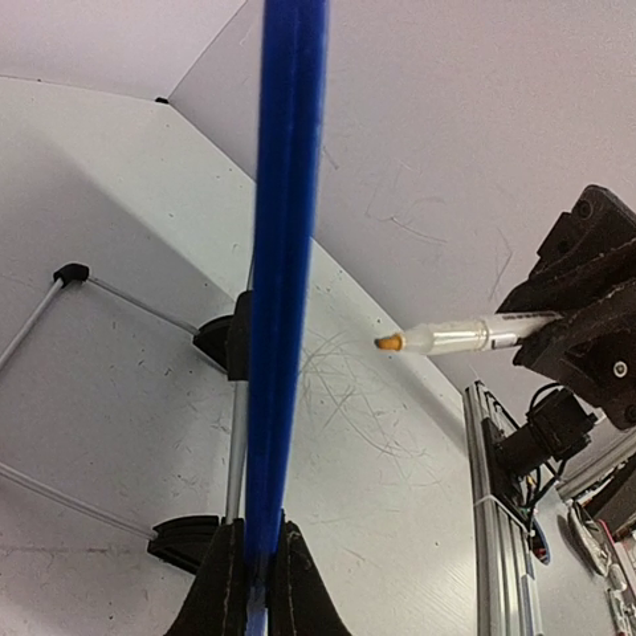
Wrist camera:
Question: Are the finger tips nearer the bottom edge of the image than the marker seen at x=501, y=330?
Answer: Yes.

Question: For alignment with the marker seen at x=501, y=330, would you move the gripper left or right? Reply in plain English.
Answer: To bring the tool in line with the marker seen at x=501, y=330, nudge it right.

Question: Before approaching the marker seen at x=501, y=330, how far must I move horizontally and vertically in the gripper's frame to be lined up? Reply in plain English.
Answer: The alignment correction needed for the marker seen at x=501, y=330 in the gripper's own frame is 70mm right and 30mm up.

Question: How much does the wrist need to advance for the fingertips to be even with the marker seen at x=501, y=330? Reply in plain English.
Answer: The marker seen at x=501, y=330 lies ahead of the gripper tips, along the gripper axis, by 44mm.

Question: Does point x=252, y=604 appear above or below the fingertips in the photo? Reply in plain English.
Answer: Point x=252, y=604 appears below the fingertips in the photo.

